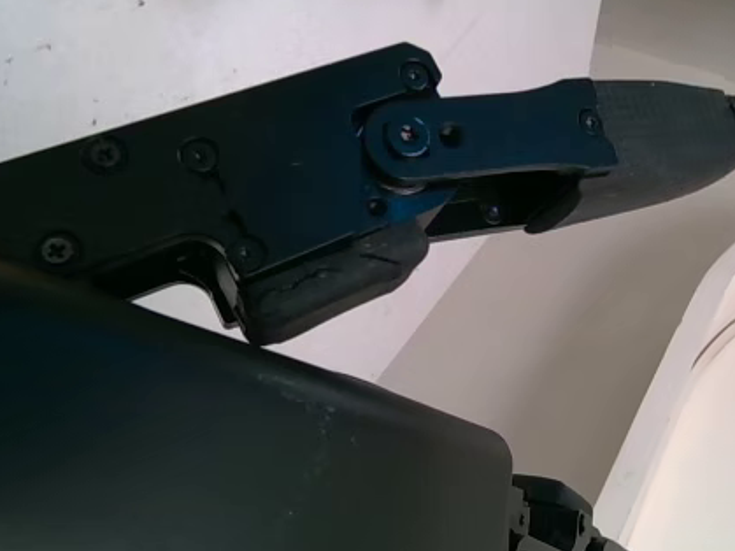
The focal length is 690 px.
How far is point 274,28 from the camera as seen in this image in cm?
39.1

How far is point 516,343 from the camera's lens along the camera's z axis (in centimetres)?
121.3

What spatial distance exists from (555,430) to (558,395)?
6.6 cm

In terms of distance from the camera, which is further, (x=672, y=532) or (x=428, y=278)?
(x=672, y=532)

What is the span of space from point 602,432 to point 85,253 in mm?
1112

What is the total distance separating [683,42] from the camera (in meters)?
1.767

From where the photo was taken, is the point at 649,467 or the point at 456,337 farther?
the point at 456,337

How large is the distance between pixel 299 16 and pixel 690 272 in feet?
3.598

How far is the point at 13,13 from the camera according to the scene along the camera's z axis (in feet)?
0.899

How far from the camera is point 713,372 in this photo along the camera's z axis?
105.3cm

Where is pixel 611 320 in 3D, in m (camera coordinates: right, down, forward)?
(0.445, 0.082, 1.217)

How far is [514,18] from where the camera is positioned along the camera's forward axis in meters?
0.658

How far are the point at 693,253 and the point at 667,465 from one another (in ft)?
1.668

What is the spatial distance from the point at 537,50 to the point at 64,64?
572mm

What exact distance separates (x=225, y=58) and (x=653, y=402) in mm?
653

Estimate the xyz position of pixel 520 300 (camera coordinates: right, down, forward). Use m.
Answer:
(0.288, 0.048, 1.274)

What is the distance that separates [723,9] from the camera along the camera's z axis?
185.9 centimetres

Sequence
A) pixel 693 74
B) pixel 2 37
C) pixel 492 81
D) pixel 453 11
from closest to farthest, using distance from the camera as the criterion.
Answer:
pixel 2 37
pixel 453 11
pixel 492 81
pixel 693 74

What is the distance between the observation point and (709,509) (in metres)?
0.909

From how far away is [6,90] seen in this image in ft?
0.938

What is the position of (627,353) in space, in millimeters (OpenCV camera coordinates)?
(456, 138, 1168)

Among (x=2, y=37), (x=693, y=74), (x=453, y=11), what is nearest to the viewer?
(x=2, y=37)

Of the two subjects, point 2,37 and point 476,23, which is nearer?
point 2,37
